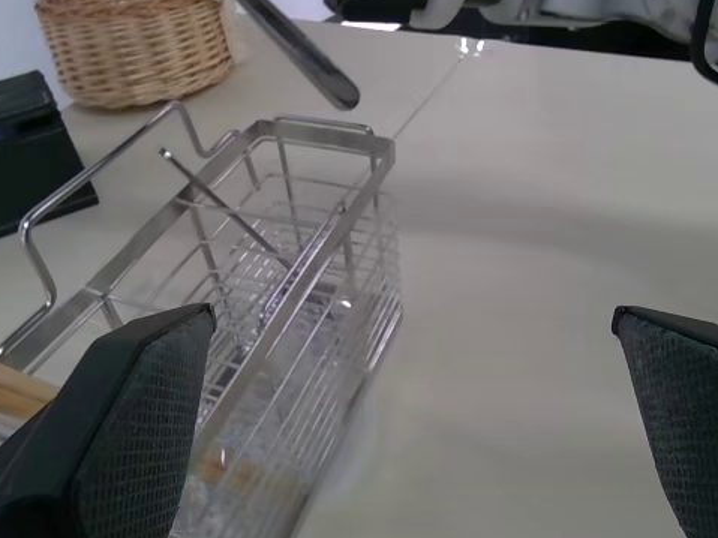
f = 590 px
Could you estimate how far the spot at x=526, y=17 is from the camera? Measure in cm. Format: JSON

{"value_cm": 24.8}

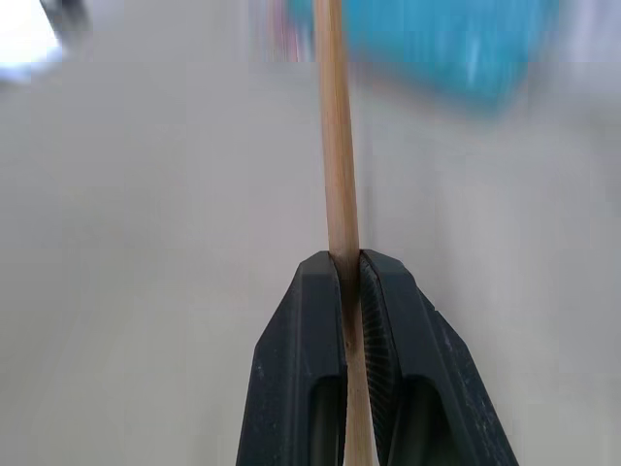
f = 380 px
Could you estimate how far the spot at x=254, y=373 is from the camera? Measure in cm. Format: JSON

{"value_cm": 6.1}

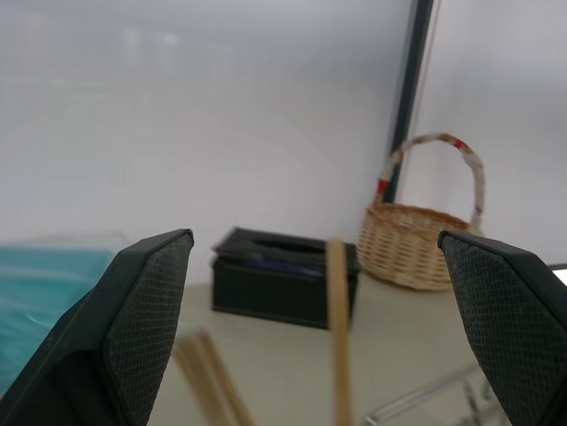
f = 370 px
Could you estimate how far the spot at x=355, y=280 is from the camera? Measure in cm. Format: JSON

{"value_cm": 47.7}

